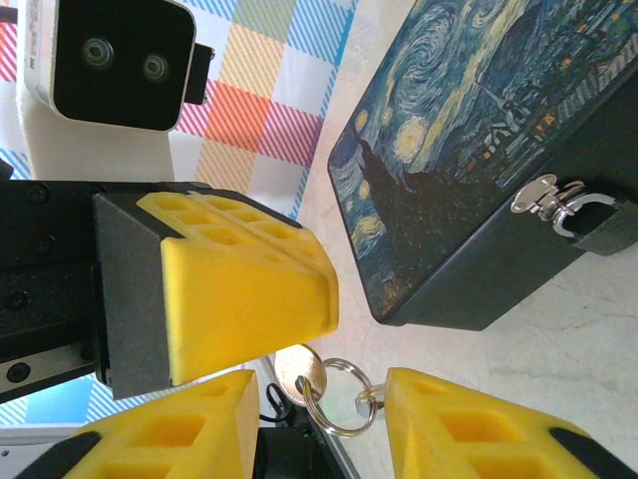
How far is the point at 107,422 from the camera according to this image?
0.067 meters

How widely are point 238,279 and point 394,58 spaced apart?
0.837ft

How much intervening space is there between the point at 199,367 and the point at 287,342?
2.1 centimetres

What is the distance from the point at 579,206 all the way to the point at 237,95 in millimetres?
537

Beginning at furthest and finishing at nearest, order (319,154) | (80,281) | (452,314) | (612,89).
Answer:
(319,154), (452,314), (612,89), (80,281)

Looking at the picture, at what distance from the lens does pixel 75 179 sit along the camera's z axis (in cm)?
13.1

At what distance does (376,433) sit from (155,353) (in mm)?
319

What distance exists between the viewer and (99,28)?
0.112 metres

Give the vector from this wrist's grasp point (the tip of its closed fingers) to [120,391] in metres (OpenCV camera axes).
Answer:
(-0.056, 0.007, 0.015)

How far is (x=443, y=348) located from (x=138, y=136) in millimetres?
262

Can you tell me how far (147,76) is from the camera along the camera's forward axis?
12.7 cm

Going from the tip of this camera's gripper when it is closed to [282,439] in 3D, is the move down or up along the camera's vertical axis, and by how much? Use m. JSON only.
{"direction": "down", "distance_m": 0.181}

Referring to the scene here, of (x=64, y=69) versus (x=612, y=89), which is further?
(x=612, y=89)

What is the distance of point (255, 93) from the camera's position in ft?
2.026

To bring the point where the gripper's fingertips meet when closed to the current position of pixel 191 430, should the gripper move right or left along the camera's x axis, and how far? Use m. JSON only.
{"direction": "left", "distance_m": 0.024}

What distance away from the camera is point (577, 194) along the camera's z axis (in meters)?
0.176

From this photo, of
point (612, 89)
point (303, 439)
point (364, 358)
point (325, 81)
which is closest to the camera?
point (612, 89)

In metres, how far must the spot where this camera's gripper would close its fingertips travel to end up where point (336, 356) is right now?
0.366

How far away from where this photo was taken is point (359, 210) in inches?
11.44

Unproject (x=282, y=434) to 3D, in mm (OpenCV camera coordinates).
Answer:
(-35, 214, 431)

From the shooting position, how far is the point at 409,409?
0.230 feet

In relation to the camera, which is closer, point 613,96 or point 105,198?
point 105,198

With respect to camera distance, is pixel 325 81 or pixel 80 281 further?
pixel 325 81

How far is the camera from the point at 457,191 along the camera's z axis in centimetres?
20.4

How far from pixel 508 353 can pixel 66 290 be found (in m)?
0.250

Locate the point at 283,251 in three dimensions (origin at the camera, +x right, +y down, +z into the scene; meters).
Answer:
(-0.008, 0.003, 0.098)

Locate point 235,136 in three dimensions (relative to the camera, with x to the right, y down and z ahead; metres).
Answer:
(-0.125, -0.167, 0.625)
